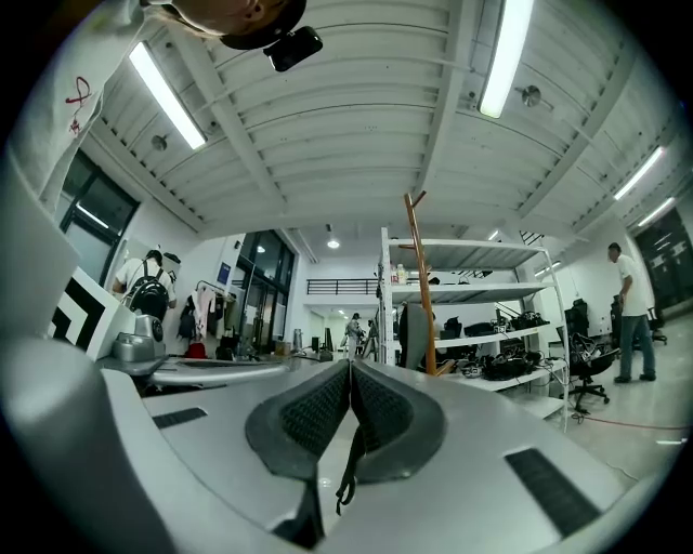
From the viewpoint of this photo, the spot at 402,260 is 1.66 m away.
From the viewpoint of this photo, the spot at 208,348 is 2.34 m away.
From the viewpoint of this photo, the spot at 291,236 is 5.37 m away.
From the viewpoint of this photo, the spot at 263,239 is 4.89 m away.
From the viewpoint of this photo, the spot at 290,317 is 5.43 m away.
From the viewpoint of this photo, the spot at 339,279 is 5.73 m away.
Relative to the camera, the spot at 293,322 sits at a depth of 5.42 m.
